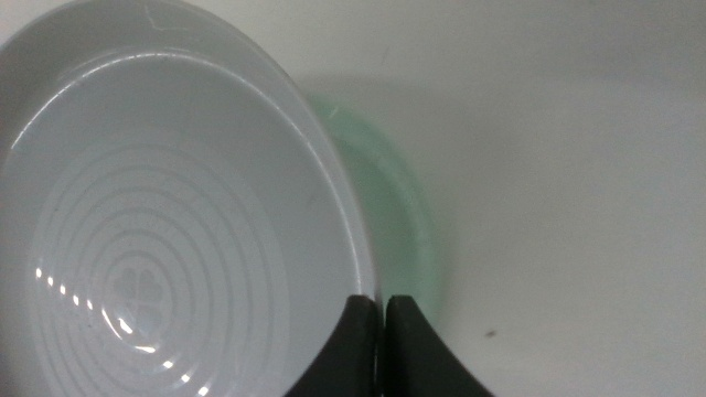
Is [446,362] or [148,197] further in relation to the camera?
[148,197]

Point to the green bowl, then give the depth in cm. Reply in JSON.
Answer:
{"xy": [398, 221], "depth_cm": 23.4}

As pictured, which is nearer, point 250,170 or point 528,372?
point 250,170

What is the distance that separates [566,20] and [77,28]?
0.204 m

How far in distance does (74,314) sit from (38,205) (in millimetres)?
41

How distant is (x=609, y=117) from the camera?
0.722 feet

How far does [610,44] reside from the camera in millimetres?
225

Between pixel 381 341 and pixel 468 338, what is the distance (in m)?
0.126

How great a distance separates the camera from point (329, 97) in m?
0.261

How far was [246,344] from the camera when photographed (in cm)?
15.3

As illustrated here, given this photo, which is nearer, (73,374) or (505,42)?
(73,374)

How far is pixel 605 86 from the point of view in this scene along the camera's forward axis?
8.76 inches

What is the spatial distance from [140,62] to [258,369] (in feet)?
0.348

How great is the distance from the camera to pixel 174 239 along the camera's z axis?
16.0cm

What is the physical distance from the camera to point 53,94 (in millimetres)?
175

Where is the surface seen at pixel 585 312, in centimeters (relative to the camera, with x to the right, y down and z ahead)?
(10.1, 4.7, 21.1)

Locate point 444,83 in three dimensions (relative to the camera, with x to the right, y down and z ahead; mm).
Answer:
(48, -58, 244)

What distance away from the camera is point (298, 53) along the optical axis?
10.68 inches
